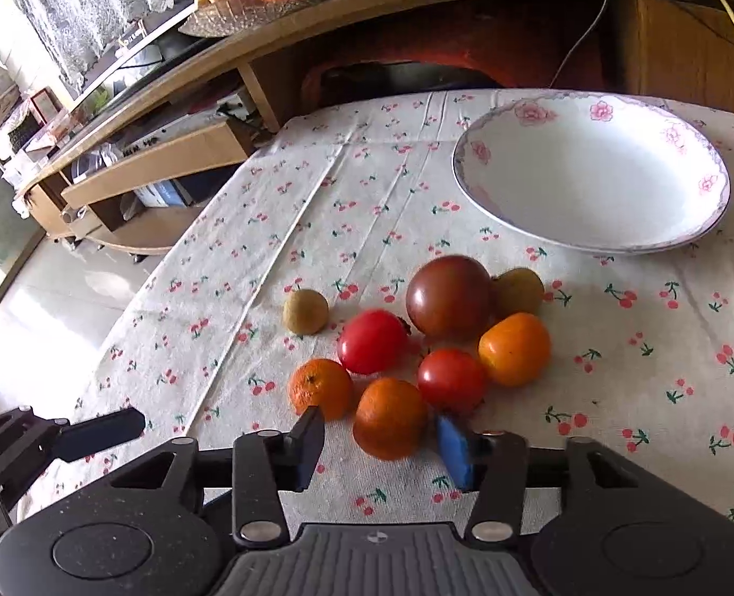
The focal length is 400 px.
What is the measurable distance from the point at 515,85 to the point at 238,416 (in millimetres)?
380

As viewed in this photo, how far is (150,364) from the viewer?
256 mm

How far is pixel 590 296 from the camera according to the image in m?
0.18

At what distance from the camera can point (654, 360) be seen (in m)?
0.15

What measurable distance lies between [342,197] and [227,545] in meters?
0.28

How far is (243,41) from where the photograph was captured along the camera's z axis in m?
0.33

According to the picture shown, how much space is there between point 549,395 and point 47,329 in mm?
1791

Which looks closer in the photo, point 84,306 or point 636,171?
point 636,171

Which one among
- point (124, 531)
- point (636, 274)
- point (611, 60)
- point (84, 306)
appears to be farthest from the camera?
point (84, 306)

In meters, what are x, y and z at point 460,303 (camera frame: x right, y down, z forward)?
(0.041, 0.002, 0.170)

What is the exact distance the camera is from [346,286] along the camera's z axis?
24.3 centimetres

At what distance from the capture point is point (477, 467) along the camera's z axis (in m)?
0.09

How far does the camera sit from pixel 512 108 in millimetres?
268

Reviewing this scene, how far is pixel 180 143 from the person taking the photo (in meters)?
0.45

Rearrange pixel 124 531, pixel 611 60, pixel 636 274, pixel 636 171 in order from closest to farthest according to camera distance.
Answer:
pixel 124 531, pixel 636 274, pixel 636 171, pixel 611 60

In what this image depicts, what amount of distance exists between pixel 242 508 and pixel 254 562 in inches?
0.59

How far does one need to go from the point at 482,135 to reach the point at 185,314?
25.7 cm

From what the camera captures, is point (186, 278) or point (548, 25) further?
point (548, 25)

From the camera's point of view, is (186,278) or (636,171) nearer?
(636,171)

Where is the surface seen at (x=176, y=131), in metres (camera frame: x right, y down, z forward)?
(-0.281, -0.247, 0.495)

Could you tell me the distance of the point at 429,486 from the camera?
0.15 meters

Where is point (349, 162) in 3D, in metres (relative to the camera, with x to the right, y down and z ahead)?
(-0.016, -0.121, 0.338)

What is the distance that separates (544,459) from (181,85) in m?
0.49
